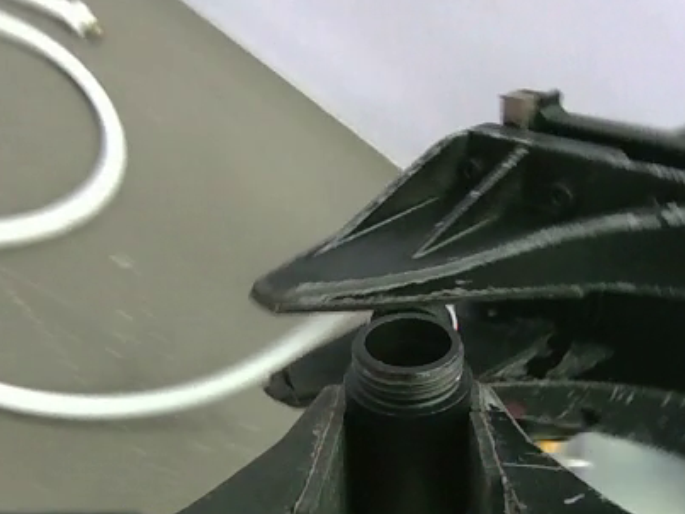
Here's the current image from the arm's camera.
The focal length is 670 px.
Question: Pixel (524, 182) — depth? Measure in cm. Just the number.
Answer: 17.6

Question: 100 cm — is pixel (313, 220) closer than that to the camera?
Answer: yes

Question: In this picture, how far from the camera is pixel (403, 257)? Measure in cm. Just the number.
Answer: 16.3

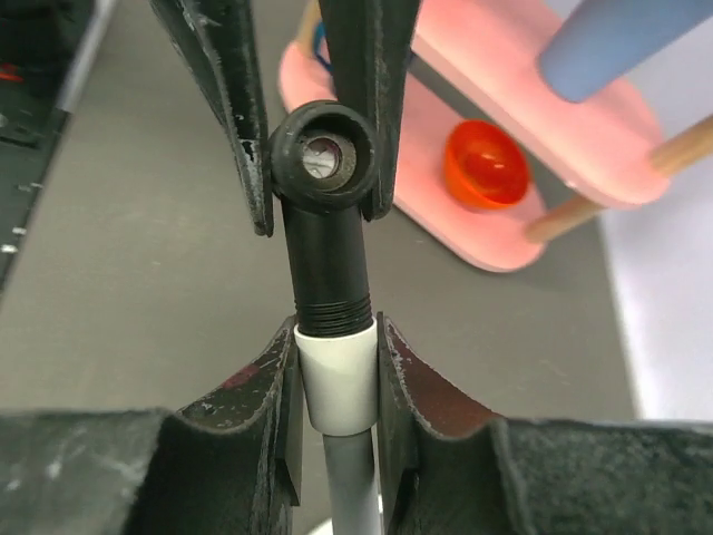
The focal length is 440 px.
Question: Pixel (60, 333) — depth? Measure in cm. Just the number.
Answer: 34.1

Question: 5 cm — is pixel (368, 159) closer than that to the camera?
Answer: no

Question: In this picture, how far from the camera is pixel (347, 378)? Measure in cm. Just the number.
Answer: 11.5

